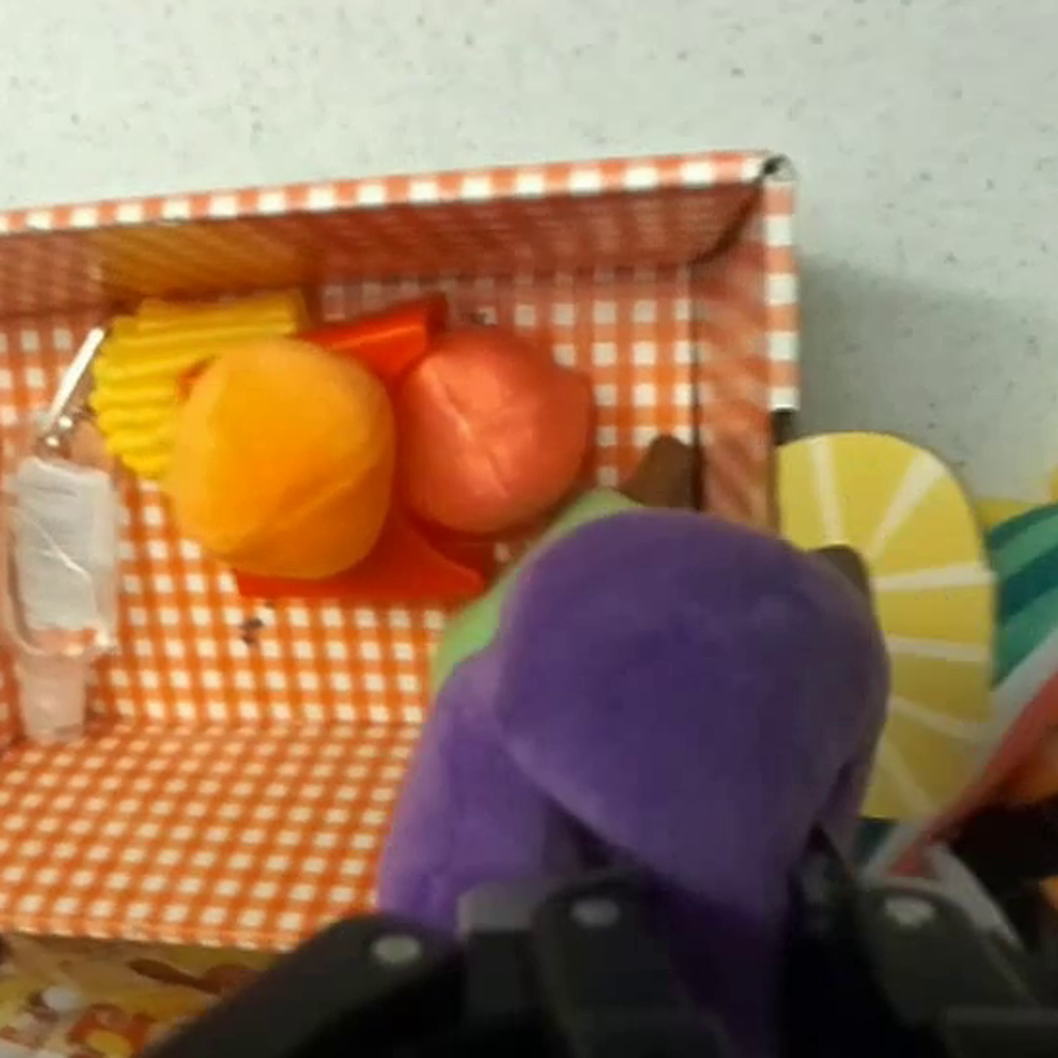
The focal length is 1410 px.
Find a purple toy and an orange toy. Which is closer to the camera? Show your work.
Purple toy: at (652, 727), depth ~ 14.8 cm
Orange toy: at (276, 480), depth ~ 31.4 cm
Compare the depths: 14.8 < 31.4
Answer: purple toy
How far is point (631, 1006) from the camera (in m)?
0.107
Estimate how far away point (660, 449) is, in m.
0.355
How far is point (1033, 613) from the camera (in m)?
0.314
